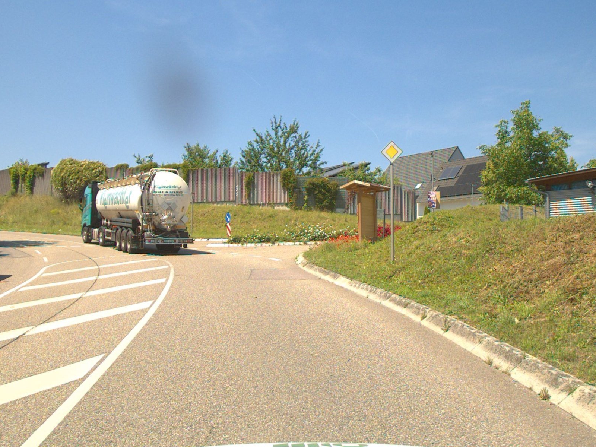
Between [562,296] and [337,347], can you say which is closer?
[337,347]

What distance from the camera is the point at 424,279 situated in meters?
12.1

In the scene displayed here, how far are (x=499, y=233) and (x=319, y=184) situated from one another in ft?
133

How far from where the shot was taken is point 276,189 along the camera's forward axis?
52.5 metres

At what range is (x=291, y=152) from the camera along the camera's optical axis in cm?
5729

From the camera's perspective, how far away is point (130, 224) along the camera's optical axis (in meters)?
29.4

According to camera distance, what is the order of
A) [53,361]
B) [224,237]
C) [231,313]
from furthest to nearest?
[224,237]
[231,313]
[53,361]

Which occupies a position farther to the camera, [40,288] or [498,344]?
[40,288]

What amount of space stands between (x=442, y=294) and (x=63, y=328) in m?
6.02

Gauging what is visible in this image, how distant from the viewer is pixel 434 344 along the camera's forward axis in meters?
7.41

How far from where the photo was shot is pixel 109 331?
8.38m

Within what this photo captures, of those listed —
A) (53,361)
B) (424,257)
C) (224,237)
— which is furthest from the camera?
(224,237)

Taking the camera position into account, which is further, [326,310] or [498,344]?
[326,310]

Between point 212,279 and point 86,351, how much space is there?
8.72 meters

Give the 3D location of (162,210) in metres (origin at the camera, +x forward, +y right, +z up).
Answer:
(27.01, -6.11, 0.55)

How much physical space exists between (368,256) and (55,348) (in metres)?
12.2

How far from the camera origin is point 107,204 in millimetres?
34195

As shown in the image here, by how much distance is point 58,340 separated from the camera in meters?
7.86

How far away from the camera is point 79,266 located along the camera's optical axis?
21.2m

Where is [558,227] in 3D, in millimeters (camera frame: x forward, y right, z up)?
(10427, 4482, -71)

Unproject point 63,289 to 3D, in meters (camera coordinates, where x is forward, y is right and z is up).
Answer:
(13.80, -5.42, -1.46)

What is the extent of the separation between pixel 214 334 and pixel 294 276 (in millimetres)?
8386

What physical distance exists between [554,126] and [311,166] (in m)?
26.1
